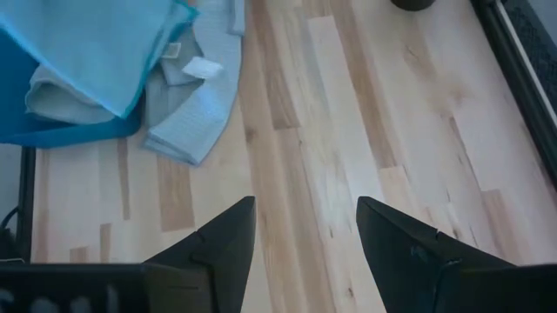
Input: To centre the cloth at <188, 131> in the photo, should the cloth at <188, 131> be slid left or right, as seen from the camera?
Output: Right
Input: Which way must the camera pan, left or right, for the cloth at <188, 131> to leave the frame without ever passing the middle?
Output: Right
